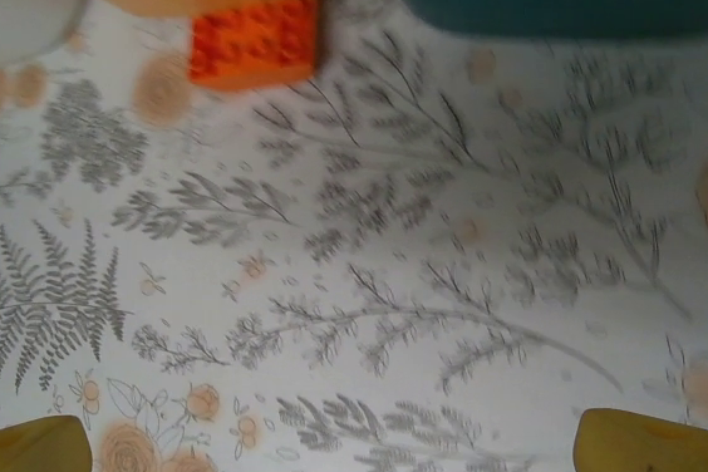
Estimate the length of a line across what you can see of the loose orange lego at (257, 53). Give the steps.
Real span ≈ 3.5 cm
Edges: (248, 7), (265, 87)
Apparent span = √((265 - 248)² + (87 - 7)²) = 82 px
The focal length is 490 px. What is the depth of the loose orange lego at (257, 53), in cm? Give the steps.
Depth = focal length · real span / apparent span = 490 · 3.5 / 82 = 20.9 cm
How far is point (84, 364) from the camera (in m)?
0.265
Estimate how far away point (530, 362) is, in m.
0.181
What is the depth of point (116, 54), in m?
0.273
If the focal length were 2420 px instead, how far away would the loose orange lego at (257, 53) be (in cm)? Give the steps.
Depth = focal length · real span / apparent span = 2420 · 3.5 / 82 = 103.3 cm
